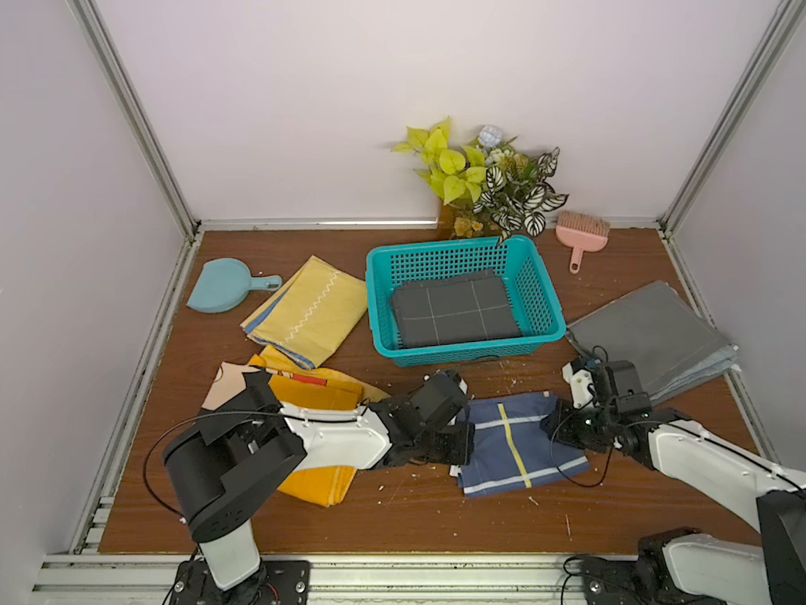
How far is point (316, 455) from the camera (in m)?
0.53
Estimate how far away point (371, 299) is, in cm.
96.8
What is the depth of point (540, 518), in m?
0.81
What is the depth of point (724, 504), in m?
0.53
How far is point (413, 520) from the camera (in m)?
0.81
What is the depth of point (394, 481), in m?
0.85
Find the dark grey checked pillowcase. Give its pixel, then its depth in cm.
(473, 305), 106.7 cm
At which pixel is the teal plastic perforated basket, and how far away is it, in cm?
(489, 296), 107.5 cm
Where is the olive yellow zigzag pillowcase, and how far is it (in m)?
(305, 318), 1.050 m
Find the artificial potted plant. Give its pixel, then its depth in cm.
(475, 203), 93.2 cm
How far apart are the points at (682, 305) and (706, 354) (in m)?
0.12
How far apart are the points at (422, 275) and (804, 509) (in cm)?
75.0
